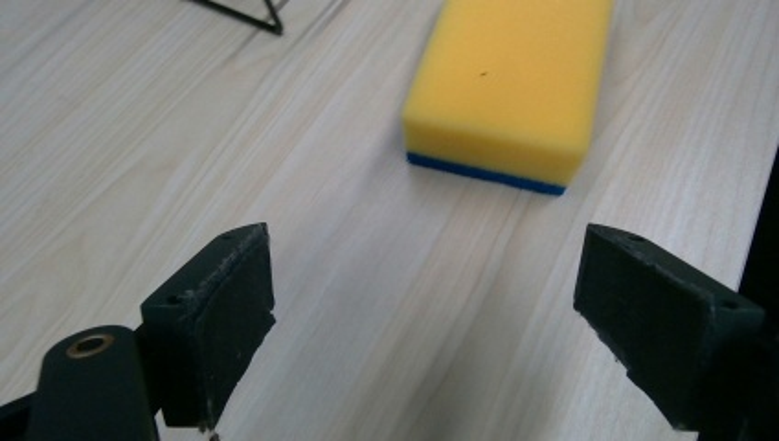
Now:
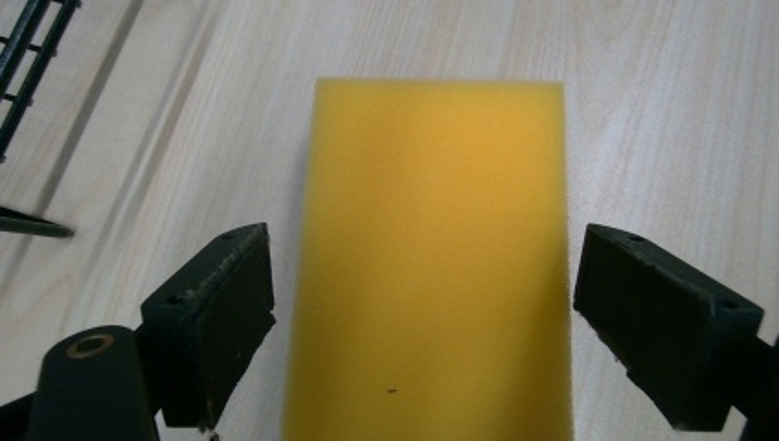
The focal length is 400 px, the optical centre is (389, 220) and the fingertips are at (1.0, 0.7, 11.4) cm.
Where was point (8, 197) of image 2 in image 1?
[250, 11]
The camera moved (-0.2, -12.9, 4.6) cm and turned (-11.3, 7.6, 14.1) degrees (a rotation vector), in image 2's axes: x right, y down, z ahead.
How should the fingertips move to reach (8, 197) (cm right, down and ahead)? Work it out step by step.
Same point in image 1: (250, 11)
Lens distortion: small
Corrected for the turn = (250, 11) rotated by (11.3, -7.6, -14.1) degrees = (95, -64)
Parallax in y = -64 - 197 = -261 px
Pixels from centre = -64 - 220 = -284 px
Depth = (focal length × move down - pixels from centre × move ahead) / parallax = (400 × (-12.9) - (-284) × 4.6) / (-261) = (-5160 - (-1306.4)) / (-261) = -3853.6 / (-261) = 14.8 cm
Right of the camera ≈ -14.3 cm
Down from the camera ≈ -0.9 cm
Offset = (right, down, depth) - fingertips = (-14.3, -0.9, 14.8) - (1.0, 0.7, 11.4) = (-15.3, -1.6, 3.4) cm
Between the fingers? no
